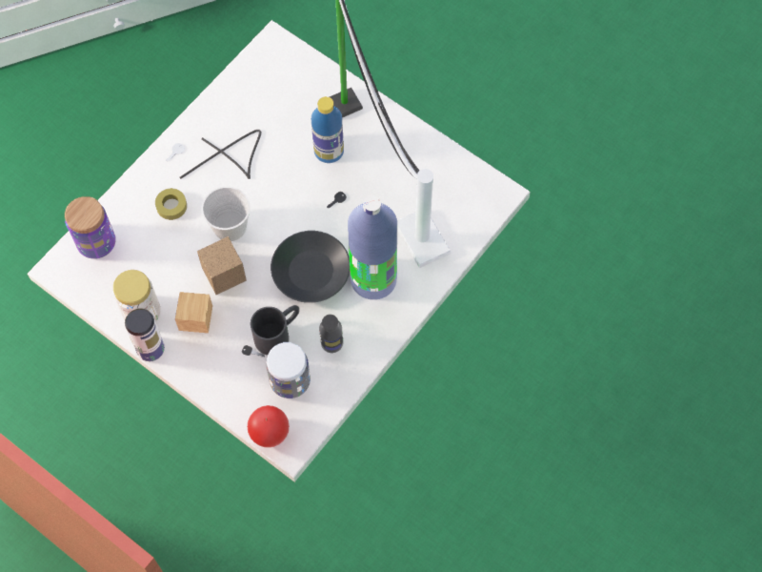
Taking 1 m as the threshold, is the cup at (x=227, y=212) beyond it from the camera? Answer: yes
What's the depth of the box at (x=222, y=265) in this frame in meters? Answer: ~2.61 m
Guess how far the jar at (x=288, y=370) is from the lens. Report lengths in meters. Answer: ~2.50 m
What distance is the spot at pixel (x=324, y=452) from the camera at in meters? Answer: ~3.31 m
